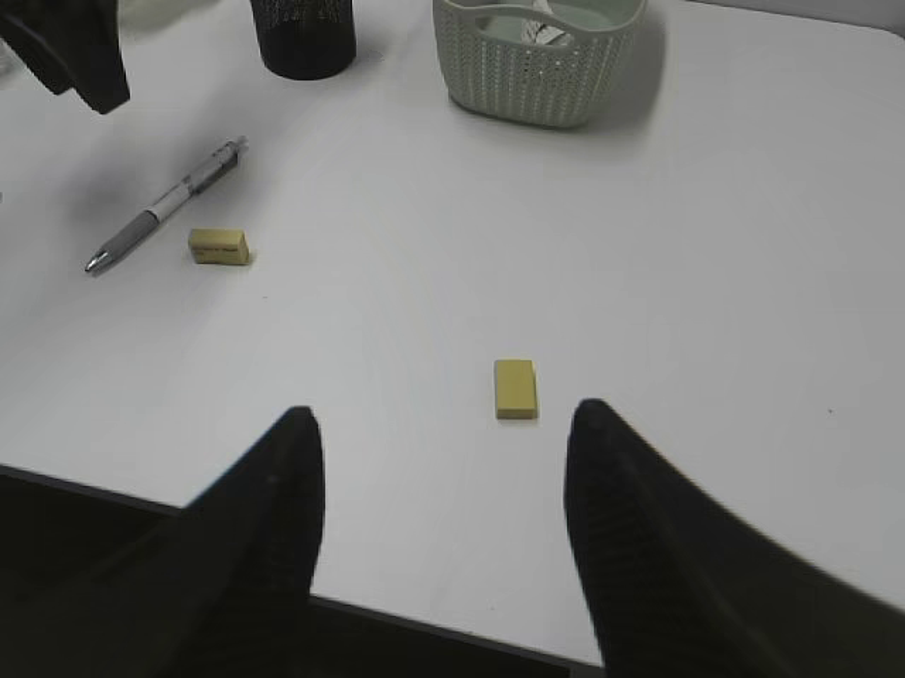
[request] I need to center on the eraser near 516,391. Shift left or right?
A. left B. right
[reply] B.
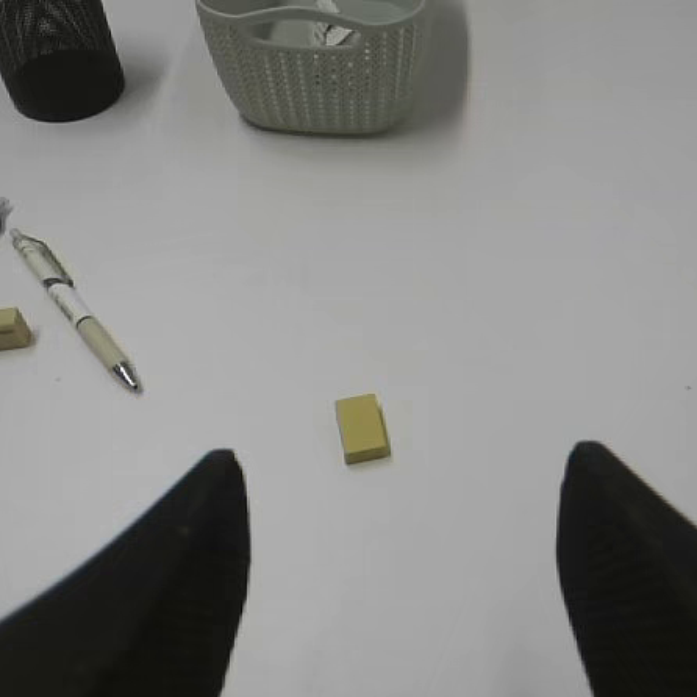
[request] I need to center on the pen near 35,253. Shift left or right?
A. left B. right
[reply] A.
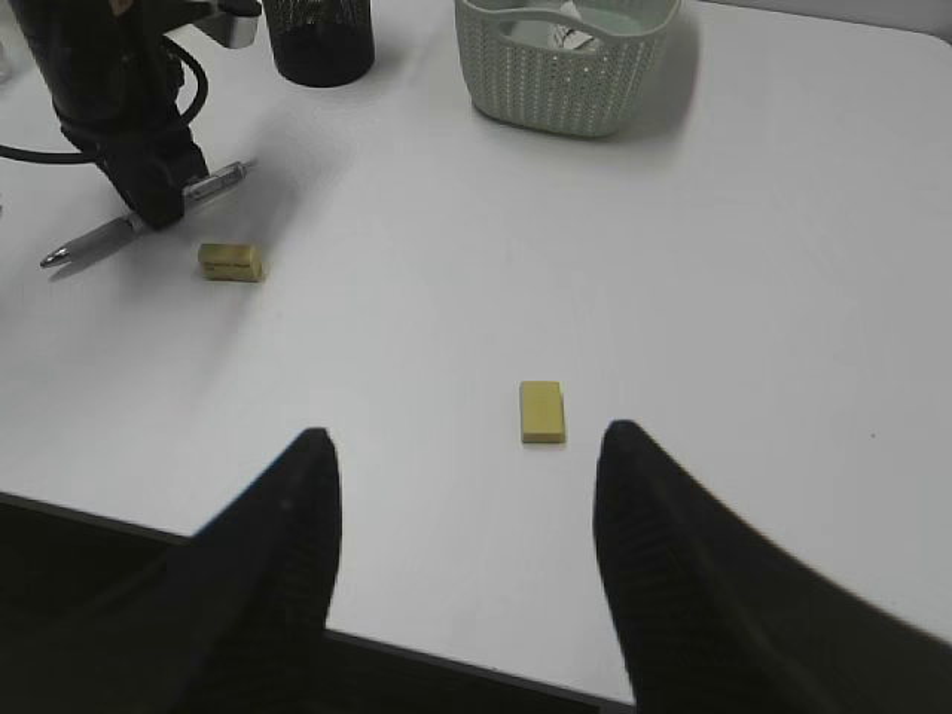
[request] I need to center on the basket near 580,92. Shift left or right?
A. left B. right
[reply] B.
